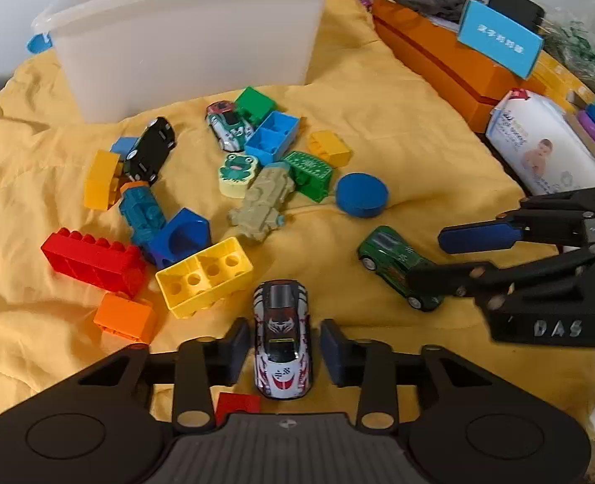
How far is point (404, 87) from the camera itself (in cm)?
31.9

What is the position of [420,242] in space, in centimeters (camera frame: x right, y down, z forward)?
(8.3, 0.0, 19.9)

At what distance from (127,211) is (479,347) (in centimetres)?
23.5

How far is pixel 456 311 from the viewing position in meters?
0.172

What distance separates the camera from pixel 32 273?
15.0 centimetres

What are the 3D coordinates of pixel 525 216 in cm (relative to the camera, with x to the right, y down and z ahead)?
(13.1, -1.6, 14.5)

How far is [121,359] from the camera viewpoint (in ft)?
0.255

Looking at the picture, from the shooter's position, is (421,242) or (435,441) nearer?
(435,441)

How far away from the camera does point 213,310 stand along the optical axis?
15.9cm

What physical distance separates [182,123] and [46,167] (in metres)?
0.128

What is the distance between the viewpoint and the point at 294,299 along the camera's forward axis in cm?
14.3

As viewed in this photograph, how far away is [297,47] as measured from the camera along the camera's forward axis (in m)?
0.252

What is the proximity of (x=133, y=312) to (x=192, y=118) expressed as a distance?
0.178 meters

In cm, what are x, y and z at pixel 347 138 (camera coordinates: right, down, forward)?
(4.2, -8.7, 25.2)

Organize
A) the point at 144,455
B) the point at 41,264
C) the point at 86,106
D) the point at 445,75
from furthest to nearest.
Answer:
the point at 445,75, the point at 86,106, the point at 41,264, the point at 144,455

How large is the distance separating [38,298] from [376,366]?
195 mm

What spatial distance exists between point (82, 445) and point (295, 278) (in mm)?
142

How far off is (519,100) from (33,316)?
461 mm

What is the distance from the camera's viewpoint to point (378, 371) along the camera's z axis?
7.9 cm

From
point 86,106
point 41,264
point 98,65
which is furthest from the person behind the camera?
point 86,106

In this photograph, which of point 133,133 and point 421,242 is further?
point 133,133

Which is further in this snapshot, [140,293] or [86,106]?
[86,106]

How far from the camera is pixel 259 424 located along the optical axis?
2.31 inches
